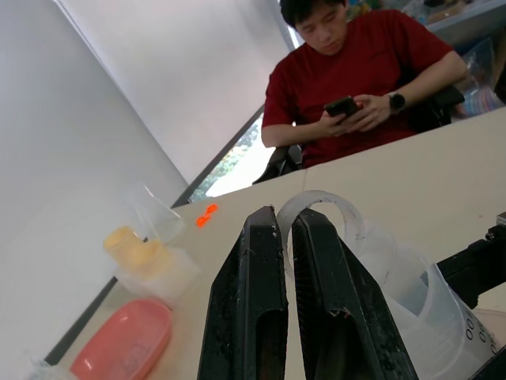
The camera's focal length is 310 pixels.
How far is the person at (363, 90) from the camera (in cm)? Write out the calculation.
True size ≈ 51.3 cm
Endpoints: (270, 75), (425, 100)
Size in pixels = √((425 - 270)² + (100 - 75)²) = 157 px
Distance = focal length · true size / size in pixels = 310 · 51.3 / 157 = 101.3 cm
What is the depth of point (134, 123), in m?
0.921
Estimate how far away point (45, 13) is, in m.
0.782
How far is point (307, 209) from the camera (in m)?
0.092
